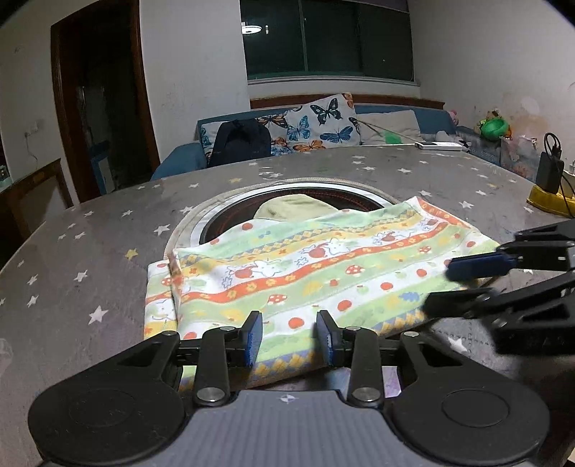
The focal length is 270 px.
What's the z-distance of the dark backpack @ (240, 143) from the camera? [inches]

52.1 in

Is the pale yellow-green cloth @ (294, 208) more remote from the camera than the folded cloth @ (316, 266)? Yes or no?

yes

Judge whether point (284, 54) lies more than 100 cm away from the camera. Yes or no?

yes

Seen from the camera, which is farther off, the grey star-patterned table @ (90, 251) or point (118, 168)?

point (118, 168)

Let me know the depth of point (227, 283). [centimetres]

20.3 cm

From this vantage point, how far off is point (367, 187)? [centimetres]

39.5 cm

